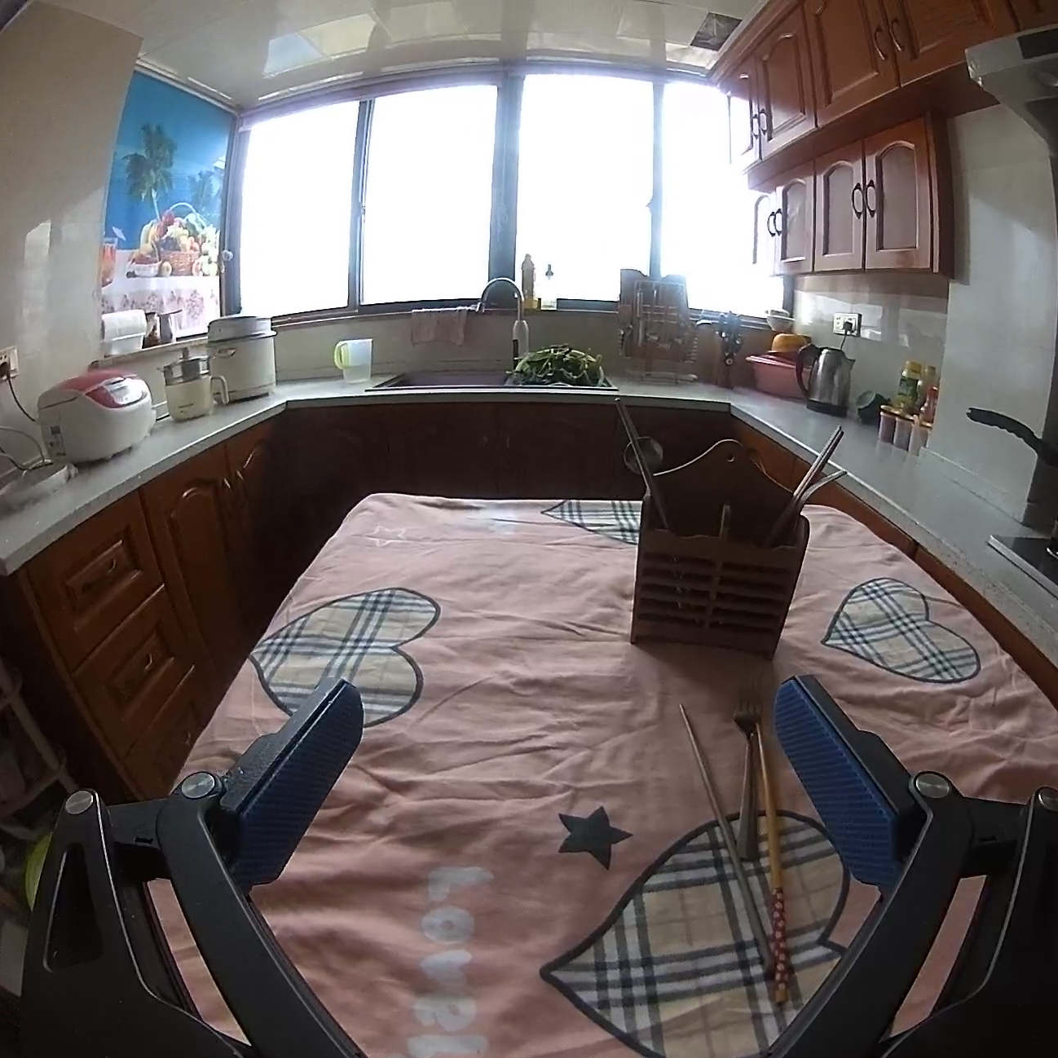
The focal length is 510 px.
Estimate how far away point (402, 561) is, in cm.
58.1
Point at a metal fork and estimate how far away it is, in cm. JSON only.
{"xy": [749, 759], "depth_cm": 32.5}
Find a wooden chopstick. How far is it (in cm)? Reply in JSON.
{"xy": [773, 848], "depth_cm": 25.0}
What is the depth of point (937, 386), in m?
1.07
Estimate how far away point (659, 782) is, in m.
0.31
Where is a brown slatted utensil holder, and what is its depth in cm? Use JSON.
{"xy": [719, 579], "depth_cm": 42.0}
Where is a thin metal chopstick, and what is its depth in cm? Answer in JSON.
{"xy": [723, 824], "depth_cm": 27.2}
